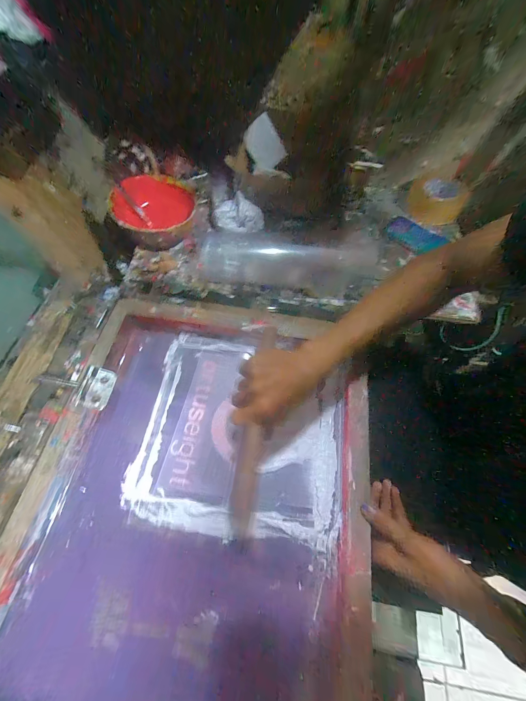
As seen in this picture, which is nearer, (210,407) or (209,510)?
(209,510)

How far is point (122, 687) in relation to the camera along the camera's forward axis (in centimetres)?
29.1

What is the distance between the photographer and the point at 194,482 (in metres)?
0.383

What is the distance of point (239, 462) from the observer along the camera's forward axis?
396 mm

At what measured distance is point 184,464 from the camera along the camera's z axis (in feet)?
1.293

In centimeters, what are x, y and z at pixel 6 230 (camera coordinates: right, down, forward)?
(-53.8, -25.2, 53.5)

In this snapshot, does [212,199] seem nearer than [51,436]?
No

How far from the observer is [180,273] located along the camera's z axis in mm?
561

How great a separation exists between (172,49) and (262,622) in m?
0.799

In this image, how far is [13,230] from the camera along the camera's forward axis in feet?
1.773

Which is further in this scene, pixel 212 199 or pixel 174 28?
pixel 212 199

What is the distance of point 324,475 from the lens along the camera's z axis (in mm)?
389

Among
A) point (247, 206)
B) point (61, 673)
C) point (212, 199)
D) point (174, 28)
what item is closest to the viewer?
point (61, 673)

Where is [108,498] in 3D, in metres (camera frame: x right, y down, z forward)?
(-0.227, 0.217, 0.374)

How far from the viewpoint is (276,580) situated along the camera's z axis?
0.338m

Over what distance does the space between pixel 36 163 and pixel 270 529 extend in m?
0.753

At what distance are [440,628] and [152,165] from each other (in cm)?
98.9

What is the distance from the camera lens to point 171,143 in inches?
21.72

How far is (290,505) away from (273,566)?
7.6cm

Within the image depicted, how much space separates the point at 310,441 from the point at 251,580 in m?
0.196

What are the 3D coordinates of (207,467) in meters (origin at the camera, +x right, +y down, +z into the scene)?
(-0.085, 0.180, 0.391)

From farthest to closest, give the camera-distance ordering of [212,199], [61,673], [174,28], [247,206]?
[212,199] > [247,206] > [174,28] > [61,673]

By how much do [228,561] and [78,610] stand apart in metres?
0.192
